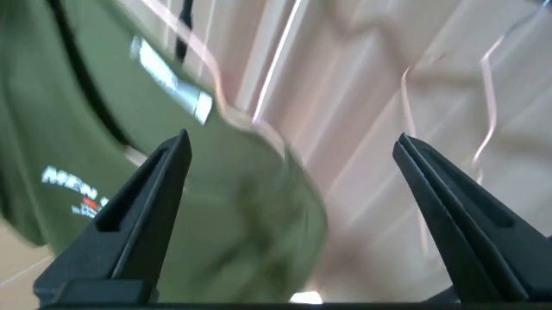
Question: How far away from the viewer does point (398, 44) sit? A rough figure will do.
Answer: I'd say 50 cm.

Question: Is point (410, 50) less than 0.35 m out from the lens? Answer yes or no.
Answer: no

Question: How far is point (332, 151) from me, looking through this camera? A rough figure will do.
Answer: That's 69 cm.

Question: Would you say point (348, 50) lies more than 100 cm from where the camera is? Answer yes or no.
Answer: no

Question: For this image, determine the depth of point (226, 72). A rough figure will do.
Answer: 71 cm or so.

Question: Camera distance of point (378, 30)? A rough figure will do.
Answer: Roughly 50 cm from the viewpoint.

